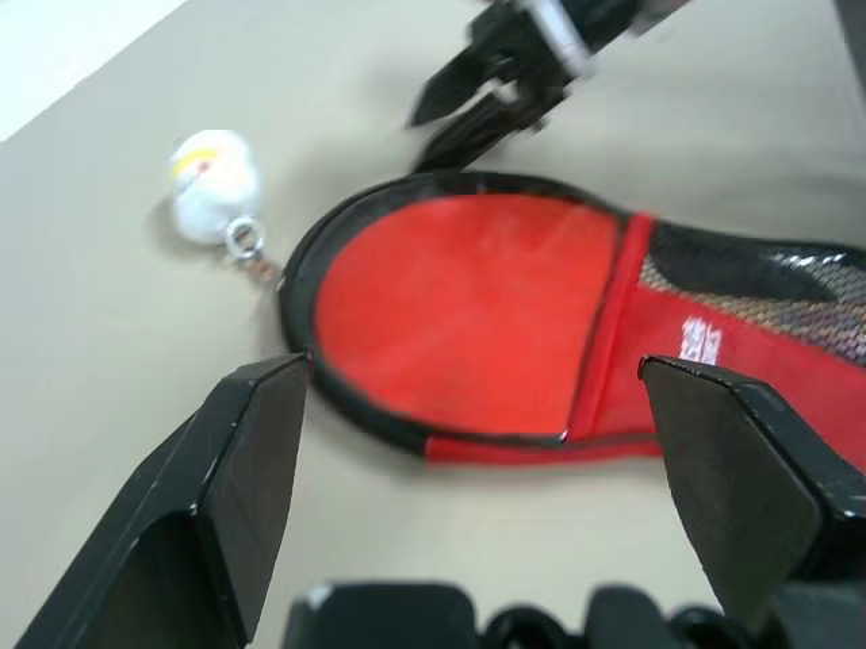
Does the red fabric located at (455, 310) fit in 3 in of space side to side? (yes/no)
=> no
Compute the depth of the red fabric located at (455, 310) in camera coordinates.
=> 10.2 in
